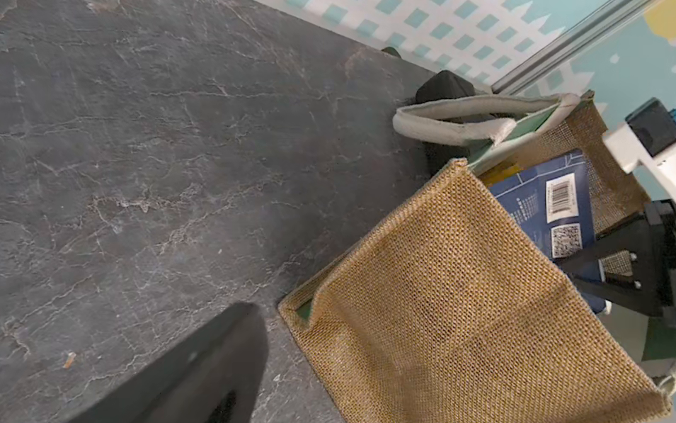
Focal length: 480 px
The 3D distance between the bag located at (447, 343) and the spot at (386, 334) comes to 5 cm.
By my estimate, the bag located at (447, 343) is 30 cm from the camera.
The distance between the lens and the spot at (145, 129) is 39 cm.
